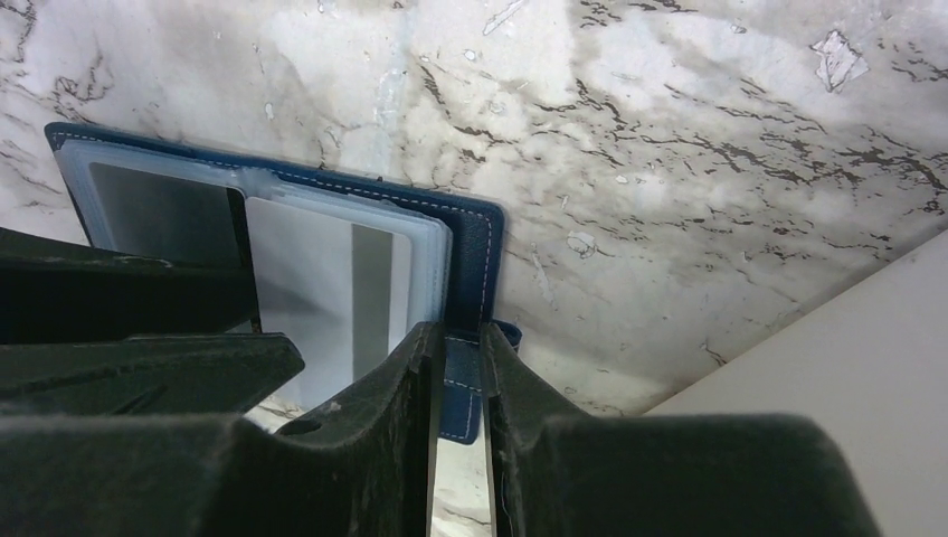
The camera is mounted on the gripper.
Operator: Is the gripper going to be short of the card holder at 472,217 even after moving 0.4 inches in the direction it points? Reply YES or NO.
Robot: YES
